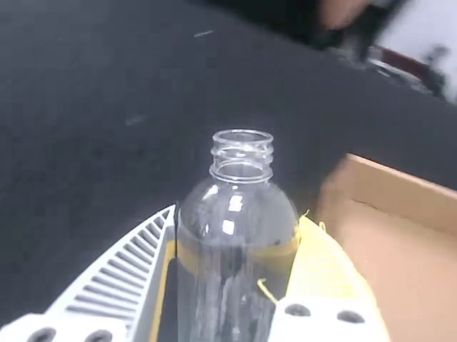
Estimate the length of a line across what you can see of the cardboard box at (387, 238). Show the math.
Physical size ≈ 13.1 cm
Edges: (387, 167), (387, 328)
Apparent size = 328 - 167 = 161 px
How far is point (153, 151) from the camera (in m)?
0.310
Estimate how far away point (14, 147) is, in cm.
28.9
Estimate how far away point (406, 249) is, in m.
0.288
